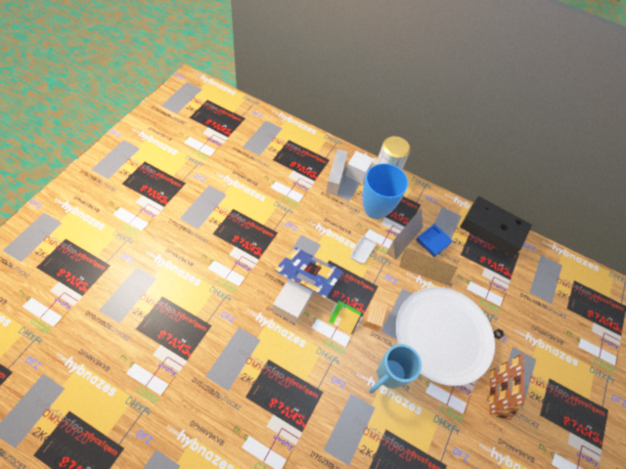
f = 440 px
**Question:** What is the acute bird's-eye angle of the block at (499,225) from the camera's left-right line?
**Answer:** Approx. 33 degrees

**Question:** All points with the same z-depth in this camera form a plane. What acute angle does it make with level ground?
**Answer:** Approx. 31 degrees

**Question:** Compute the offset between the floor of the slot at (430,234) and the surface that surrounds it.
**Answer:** Approx. 0.7 cm

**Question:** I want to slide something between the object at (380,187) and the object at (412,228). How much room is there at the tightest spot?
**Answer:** Approx. 4.6 cm

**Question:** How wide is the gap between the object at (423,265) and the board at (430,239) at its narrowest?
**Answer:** Approx. 2.7 cm

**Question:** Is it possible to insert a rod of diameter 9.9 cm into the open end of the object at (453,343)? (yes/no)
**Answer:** Yes

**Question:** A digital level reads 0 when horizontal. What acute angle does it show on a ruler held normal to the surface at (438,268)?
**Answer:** Approx. 37 degrees

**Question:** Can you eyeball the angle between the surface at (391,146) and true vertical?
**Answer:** Approx. 89 degrees

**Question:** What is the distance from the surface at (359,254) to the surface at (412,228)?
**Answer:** Approx. 14.0 cm

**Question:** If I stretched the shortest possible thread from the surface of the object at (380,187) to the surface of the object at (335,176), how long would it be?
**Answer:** Approx. 5.9 cm

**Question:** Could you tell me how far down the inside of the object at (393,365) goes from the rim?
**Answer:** Approx. 8.2 cm

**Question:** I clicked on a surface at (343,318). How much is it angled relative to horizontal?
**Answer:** Approx. 31 degrees

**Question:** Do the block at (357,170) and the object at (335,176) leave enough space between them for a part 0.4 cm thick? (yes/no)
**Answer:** Yes

